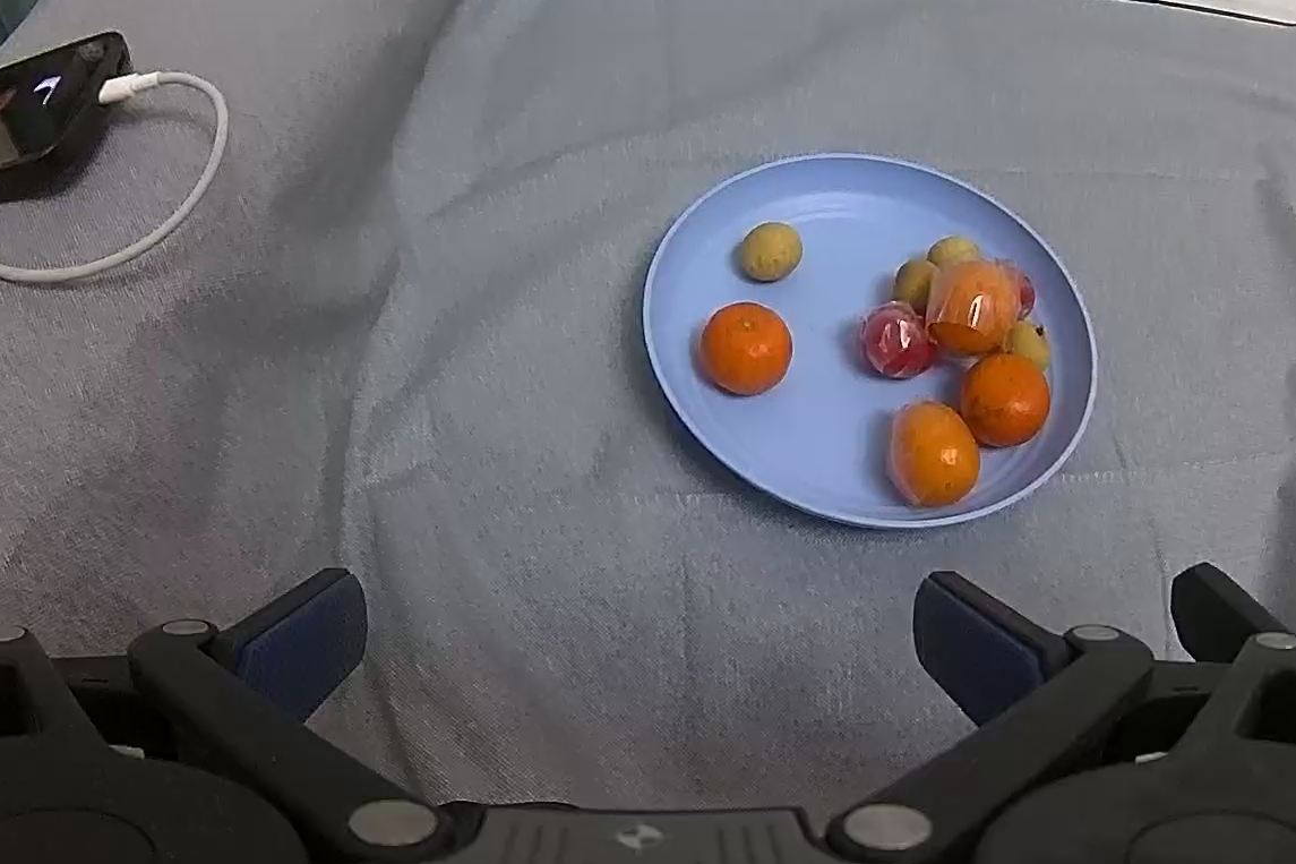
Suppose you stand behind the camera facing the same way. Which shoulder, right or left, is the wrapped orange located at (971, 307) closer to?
Right
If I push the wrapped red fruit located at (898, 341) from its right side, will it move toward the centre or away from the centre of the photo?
Toward the centre
